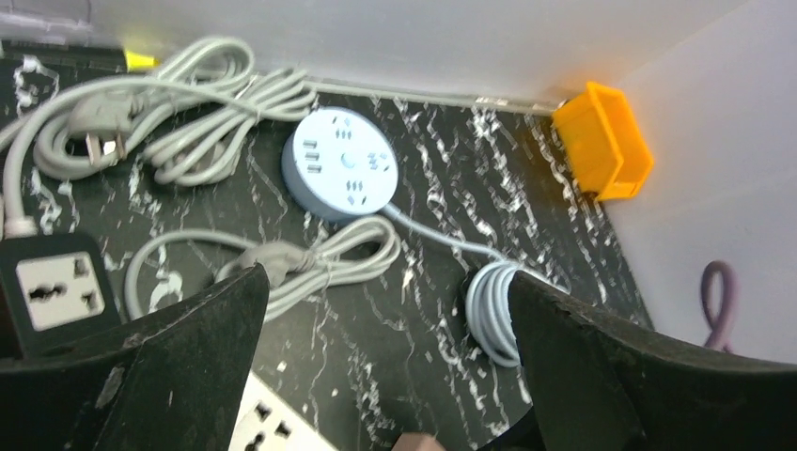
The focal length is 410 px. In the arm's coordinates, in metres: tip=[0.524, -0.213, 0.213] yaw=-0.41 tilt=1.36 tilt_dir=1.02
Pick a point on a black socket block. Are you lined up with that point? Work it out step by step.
Black socket block: at (56, 291)
Where the gripper would land if it went straight down: (238, 348)
Offset right in the image ≈ -0.109 m
Offset up in the image ≈ 0.012 m
Image right, in the arm's axes = (cos(yaw), sin(yaw)) = (cos(-0.41), sin(-0.41)) = (0.917, -0.399)
Image up, in the arm's axes = (-sin(yaw), cos(yaw)) = (0.399, 0.917)
Move = offset right * image right + offset up * image up = -0.109 * (0.917, -0.399) + 0.012 * (0.399, 0.917) = (-0.095, 0.054) m
Goal = tip + move = (0.524, -0.213) + (-0.095, 0.054) = (0.429, -0.159) m
Distance to move = sqrt((-0.095)^2 + 0.054^2) = 0.109 m
Lined up (within 0.02 m)? 0.109 >= 0.02, so no
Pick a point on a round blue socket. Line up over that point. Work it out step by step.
Round blue socket: at (340, 164)
Where the gripper would land if it went straight down: (238, 348)
Offset right in the image ≈ 0.057 m
Offset up in the image ≈ 0.162 m
Image right, in the arm's axes = (cos(yaw), sin(yaw)) = (cos(-0.41), sin(-0.41)) = (0.917, -0.399)
Image up, in the arm's axes = (-sin(yaw), cos(yaw)) = (0.399, 0.917)
Move = offset right * image right + offset up * image up = 0.057 * (0.917, -0.399) + 0.162 * (0.399, 0.917) = (0.117, 0.126) m
Goal = tip + move = (0.524, -0.213) + (0.117, 0.126) = (0.641, -0.087) m
Distance to move = sqrt(0.117^2 + 0.126^2) = 0.172 m
Lined up to begin with (within 0.02 m)? 0.172 >= 0.02, so no
